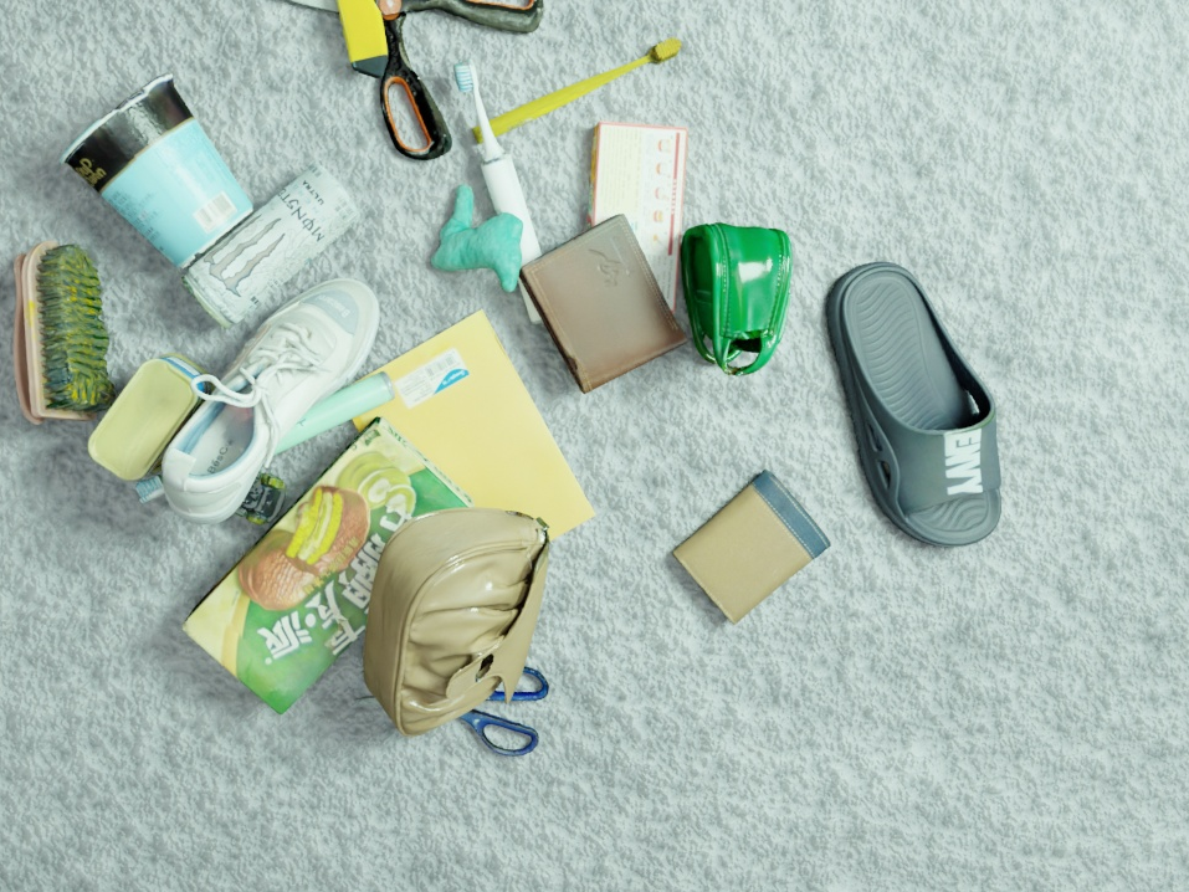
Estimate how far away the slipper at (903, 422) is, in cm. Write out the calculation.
Edges: (883, 262), (955, 546)
Actual size parallel to the image plane ≈ 25.2 cm
Size in the image = √((955 - 883)² + (546 - 262)²) = 293 px
Focal length ≈ 1140 px
Depth = focal length × actual size / size in the image = 1140 × 25.2 / 293 = 98.0 cm
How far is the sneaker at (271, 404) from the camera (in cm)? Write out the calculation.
Edges: (364, 283), (170, 508)
Actual size parallel to the image plane ≈ 23.1 cm
Size in the image = √((364 - 170)² + (508 - 283)²) = 297 px
Depth = focal length × actual size / size in the image = 1140 × 23.1 / 297 = 88.7 cm
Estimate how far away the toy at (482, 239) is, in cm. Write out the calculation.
Edges: (439, 234), (522, 262)
Actual size parallel to the image plane ≈ 7.2 cm
Size in the image = √((522 - 439)² + (262 - 234)²) = 88 px
Depth = focal length × actual size / size in the image = 1140 × 7.2 / 88 = 93.3 cm
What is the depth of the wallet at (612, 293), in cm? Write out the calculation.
Edges: (569, 240), (634, 369)
Actual size parallel to the image plane ≈ 12.0 cm
Size in the image = √((634 - 569)² + (369 - 240)²) = 144 px
Depth = focal length × actual size / size in the image = 1140 × 12.0 / 144 = 95.0 cm
